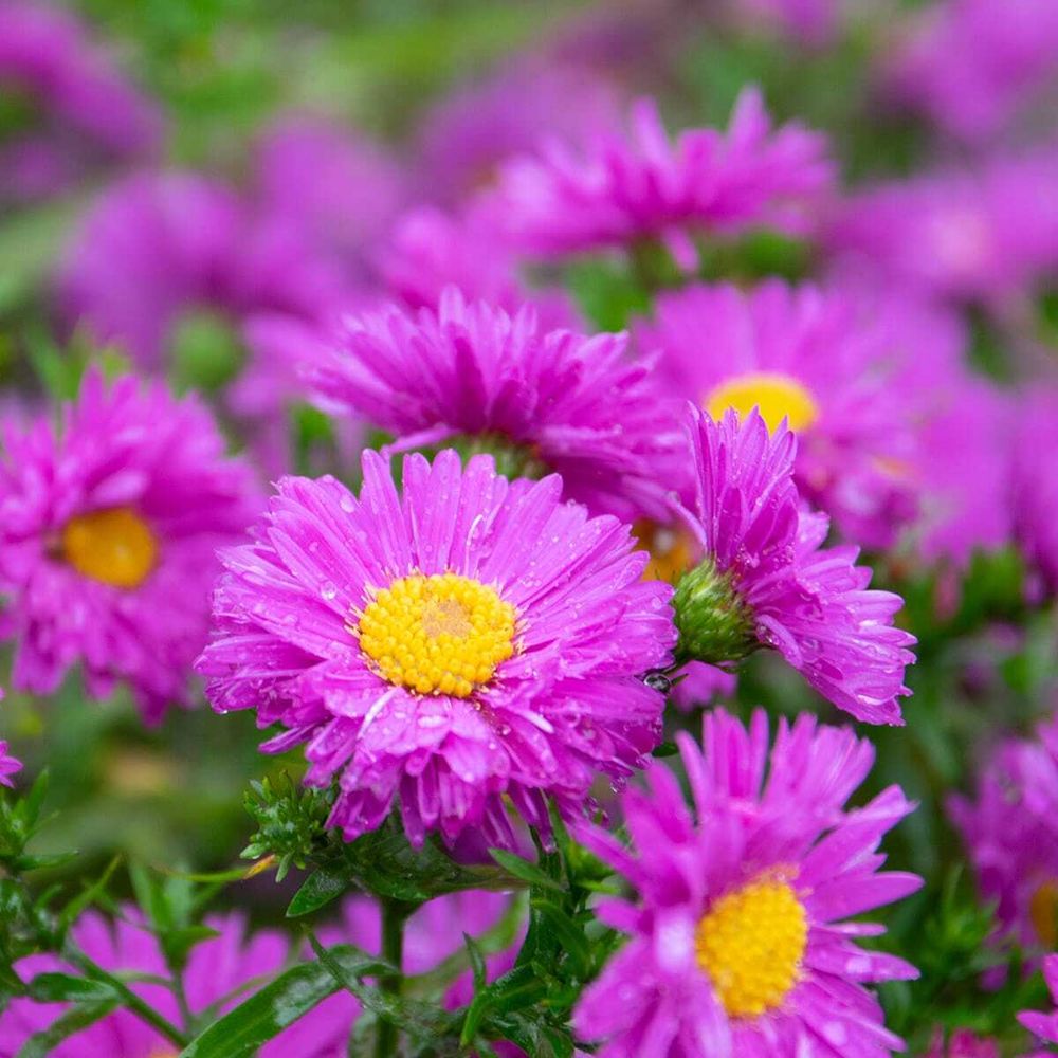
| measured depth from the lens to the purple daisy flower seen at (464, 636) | 160 mm |
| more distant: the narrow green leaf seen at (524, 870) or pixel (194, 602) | pixel (194, 602) |
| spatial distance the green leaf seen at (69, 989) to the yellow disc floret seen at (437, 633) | 42 mm |
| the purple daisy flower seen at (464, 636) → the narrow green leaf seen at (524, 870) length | 19 mm |
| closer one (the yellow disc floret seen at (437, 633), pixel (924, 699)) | the yellow disc floret seen at (437, 633) |
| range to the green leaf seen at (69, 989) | 165 mm |
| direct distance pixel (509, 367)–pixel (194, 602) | 44 mm |
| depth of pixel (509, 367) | 169 mm |
